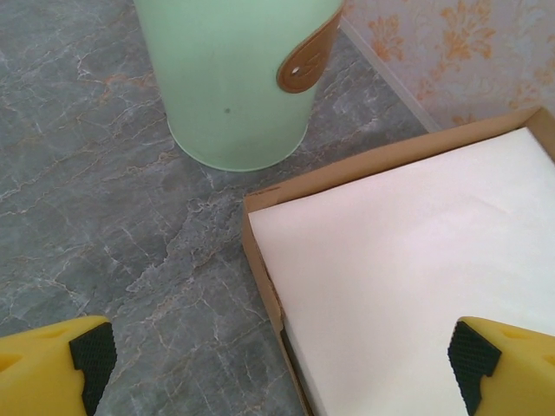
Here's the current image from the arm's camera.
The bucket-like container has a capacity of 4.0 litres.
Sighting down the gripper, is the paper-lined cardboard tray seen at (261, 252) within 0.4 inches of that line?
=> no
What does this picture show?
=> A shallow cardboard box with a white sheet inside sits on a grey marble-patterned surface next to a pale green bucket with a brown leather-like handle, with yellow and black gripper fingers at the bottom edges.
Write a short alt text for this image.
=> Yellow gripper fingers above a white-lined cardboard box and a green bucket on a grey marbled surface.
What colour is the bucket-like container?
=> It is pale mint green.
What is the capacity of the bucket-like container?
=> Its capacity is 4.0 litres.
